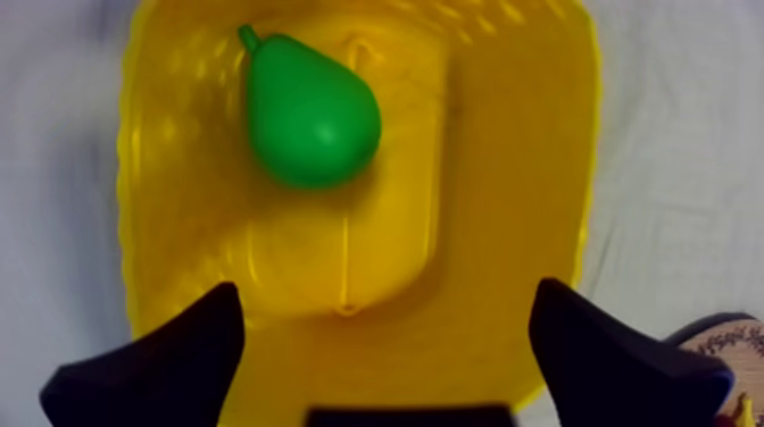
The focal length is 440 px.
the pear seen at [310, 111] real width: 6.2 centimeters.
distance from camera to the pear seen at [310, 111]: 18.7 centimeters.
